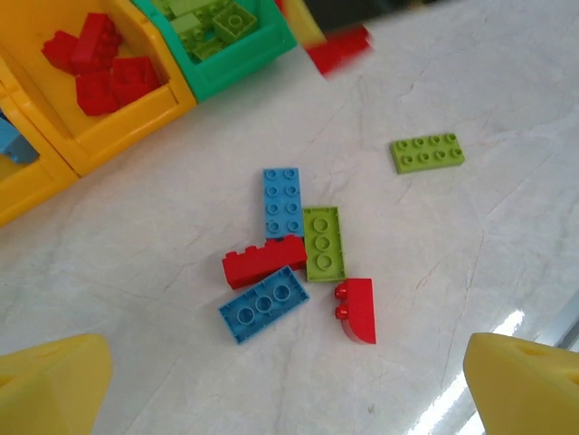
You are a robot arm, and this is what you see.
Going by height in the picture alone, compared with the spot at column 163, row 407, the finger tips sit higher.
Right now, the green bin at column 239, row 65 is 30.1 centimeters from the gripper tips.
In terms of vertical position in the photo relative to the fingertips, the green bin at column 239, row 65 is further up.
